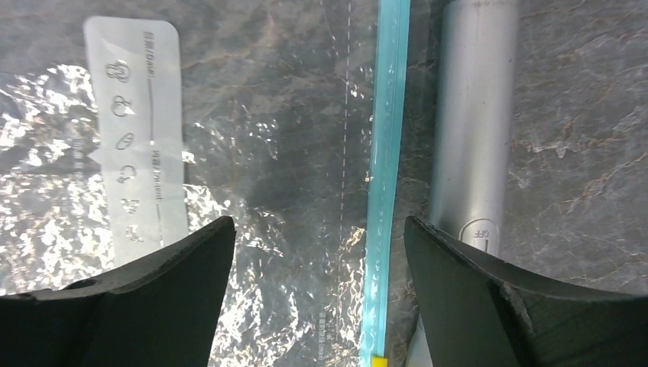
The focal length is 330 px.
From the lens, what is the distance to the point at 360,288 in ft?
0.601

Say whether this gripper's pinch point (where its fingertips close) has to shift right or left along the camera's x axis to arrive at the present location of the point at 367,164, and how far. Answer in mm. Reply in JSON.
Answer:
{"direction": "right", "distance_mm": 25}

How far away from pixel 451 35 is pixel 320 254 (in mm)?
122

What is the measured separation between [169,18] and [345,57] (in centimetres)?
8.4

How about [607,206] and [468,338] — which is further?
[607,206]

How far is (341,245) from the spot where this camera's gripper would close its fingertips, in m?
0.034

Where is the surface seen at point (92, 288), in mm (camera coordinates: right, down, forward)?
(-50, 22, 70)

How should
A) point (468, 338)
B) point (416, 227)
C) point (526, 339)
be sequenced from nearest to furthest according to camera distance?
point (526, 339) < point (468, 338) < point (416, 227)

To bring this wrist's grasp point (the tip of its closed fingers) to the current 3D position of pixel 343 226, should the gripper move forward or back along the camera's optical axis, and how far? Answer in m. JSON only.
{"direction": "forward", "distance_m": 0.026}

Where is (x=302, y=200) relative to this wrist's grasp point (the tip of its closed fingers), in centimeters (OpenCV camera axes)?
(-0.9, -0.8, 2.2)

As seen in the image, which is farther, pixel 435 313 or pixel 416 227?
pixel 416 227

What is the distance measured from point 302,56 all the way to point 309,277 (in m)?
0.114

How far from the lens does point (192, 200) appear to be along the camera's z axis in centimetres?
16.9

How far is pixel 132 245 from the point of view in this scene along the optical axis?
172mm

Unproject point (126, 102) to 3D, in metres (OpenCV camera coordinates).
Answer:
(-0.094, -0.039, 0.157)

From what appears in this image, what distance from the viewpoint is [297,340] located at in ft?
0.617

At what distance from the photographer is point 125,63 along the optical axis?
0.154 meters

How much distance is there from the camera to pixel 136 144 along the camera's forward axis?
0.161m

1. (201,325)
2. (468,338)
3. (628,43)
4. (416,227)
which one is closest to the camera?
(468,338)

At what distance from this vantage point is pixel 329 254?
178 millimetres

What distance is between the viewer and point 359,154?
16.8 centimetres

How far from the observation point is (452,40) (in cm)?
14.1

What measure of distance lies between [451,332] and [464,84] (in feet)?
0.324

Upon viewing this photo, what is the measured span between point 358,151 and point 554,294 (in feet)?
0.371

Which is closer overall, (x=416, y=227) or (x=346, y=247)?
(x=416, y=227)

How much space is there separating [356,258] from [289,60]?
107 millimetres

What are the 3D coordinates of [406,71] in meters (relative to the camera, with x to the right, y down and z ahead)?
(0.041, -0.055, 0.160)
